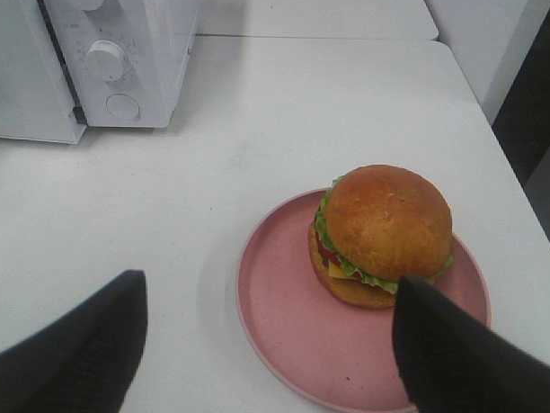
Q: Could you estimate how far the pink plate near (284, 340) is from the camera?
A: Depth: 349 millimeters.
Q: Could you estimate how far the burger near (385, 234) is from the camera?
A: Depth: 312 millimeters.
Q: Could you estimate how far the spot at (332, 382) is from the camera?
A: Depth: 328 millimeters.
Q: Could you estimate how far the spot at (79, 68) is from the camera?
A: Depth: 456 millimeters.
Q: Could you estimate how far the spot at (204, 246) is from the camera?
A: Depth: 419 millimeters.
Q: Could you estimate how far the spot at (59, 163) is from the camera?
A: Depth: 494 millimeters.
